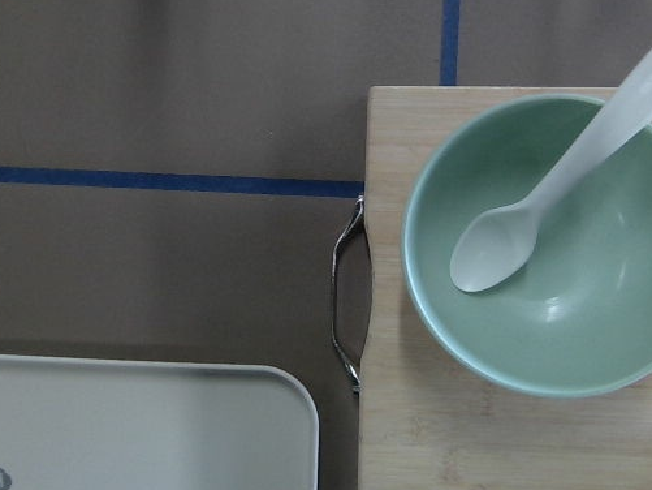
> distance camera the wooden board near (394, 441)
Give it in m.
~0.341 m
> Point to the green bowl.
(561, 261)
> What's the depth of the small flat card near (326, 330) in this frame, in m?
I don't see a small flat card.
